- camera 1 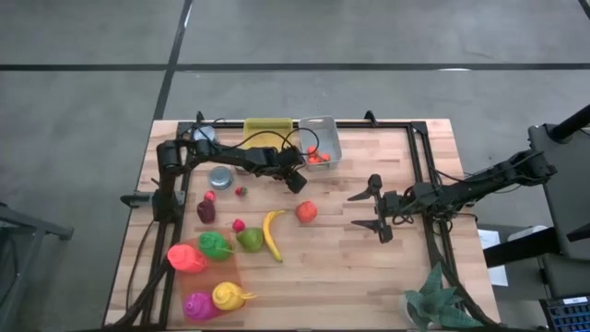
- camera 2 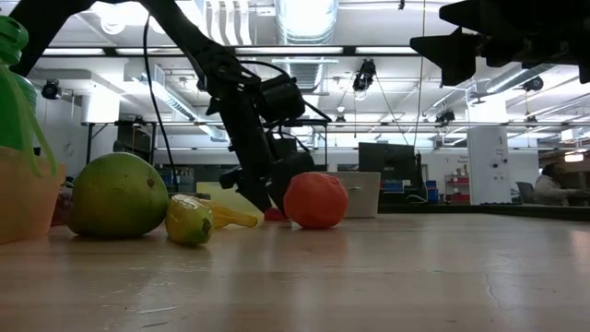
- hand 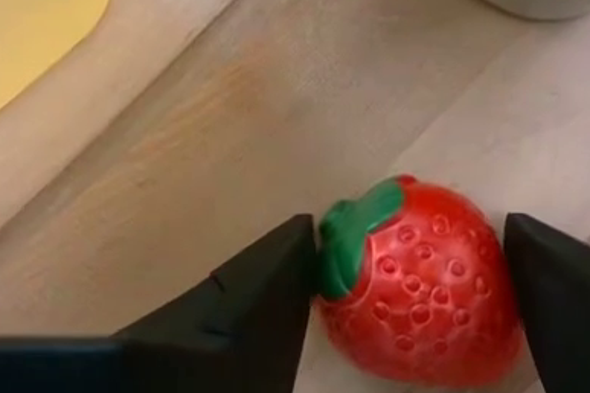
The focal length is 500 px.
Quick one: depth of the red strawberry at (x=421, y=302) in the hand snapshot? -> 9.0 centimetres
